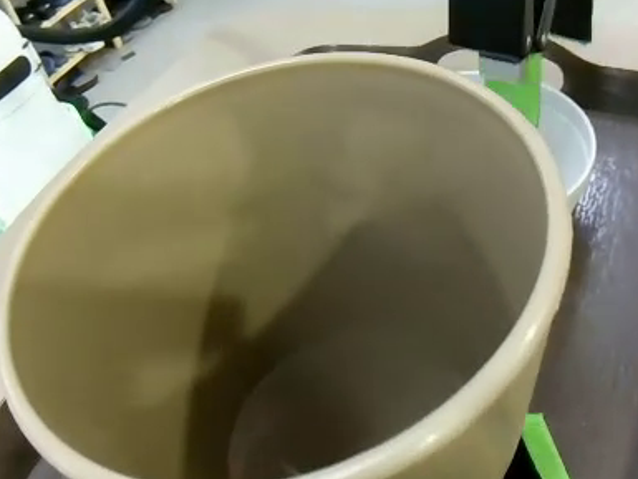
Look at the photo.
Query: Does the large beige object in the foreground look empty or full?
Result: It looks empty.
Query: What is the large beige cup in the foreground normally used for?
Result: Holding drinks
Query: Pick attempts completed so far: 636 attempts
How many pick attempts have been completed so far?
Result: So far, 636 attempts have been completed.
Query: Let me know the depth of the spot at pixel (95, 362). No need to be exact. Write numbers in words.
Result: Ten centimetres
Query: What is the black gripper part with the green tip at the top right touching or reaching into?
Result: Its green tip is at the rim of a white, round container.
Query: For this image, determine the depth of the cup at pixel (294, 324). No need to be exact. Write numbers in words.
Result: Fifteen centimetres
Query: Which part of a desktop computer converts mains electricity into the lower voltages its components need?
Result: The power supply unit
